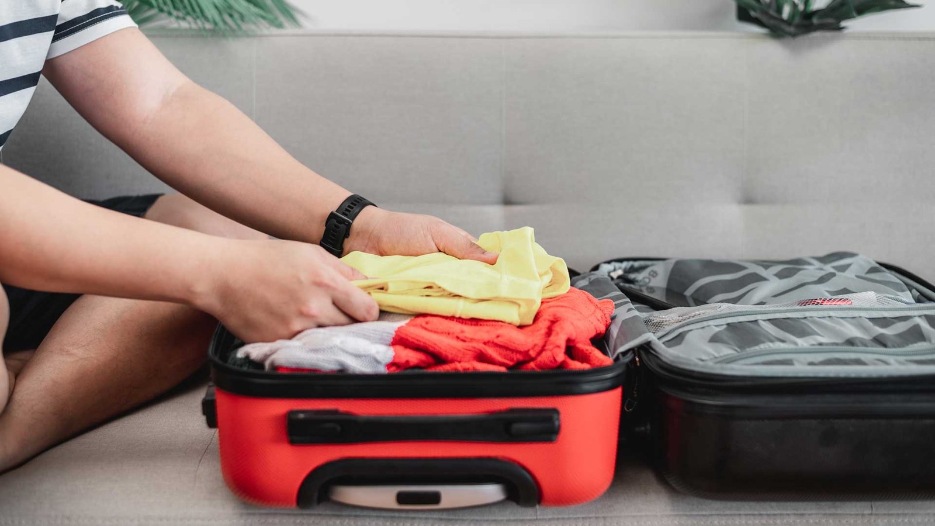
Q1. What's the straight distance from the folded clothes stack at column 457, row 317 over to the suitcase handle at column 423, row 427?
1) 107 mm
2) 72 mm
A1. 1)

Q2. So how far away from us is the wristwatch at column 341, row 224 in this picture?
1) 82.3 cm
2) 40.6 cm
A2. 1)

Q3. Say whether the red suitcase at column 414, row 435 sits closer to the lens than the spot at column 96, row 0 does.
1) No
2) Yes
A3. 2)

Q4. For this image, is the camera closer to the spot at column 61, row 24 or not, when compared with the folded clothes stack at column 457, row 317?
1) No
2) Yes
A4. 1)

